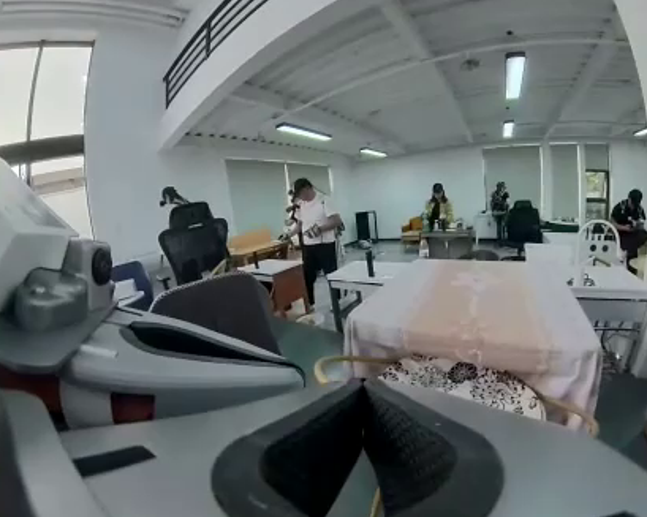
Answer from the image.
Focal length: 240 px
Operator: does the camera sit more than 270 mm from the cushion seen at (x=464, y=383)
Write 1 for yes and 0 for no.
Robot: 1
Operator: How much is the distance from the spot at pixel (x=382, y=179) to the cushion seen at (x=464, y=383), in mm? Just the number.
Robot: 5576
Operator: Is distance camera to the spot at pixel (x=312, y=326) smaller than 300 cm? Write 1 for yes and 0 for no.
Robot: 1
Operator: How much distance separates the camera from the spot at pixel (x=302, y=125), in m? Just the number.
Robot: 3.58
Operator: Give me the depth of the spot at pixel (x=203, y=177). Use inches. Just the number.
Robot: 152
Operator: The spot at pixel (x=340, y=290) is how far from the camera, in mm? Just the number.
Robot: 1801
